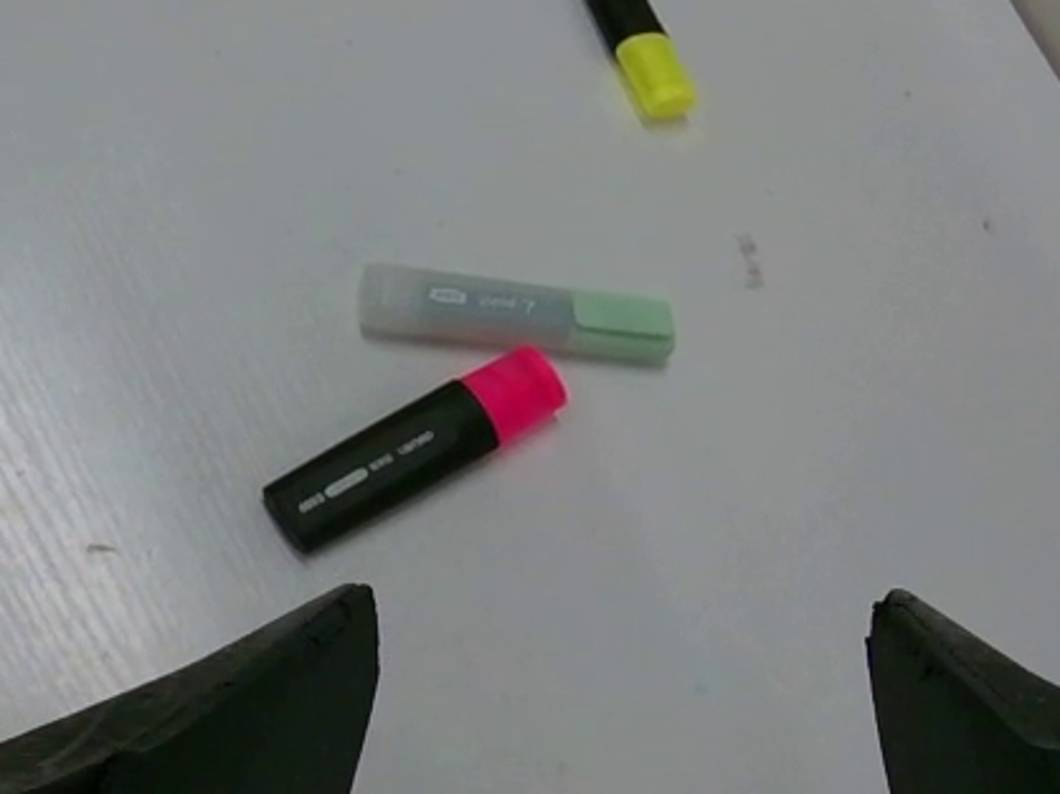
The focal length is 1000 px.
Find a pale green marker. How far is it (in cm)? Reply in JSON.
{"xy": [516, 315], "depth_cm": 34.9}
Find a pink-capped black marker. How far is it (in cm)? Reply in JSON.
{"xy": [412, 452], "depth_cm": 31.4}
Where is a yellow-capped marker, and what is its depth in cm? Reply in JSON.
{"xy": [622, 8], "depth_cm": 42.4}
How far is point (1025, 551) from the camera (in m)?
0.456
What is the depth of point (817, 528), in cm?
40.1
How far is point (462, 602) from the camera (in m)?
0.320
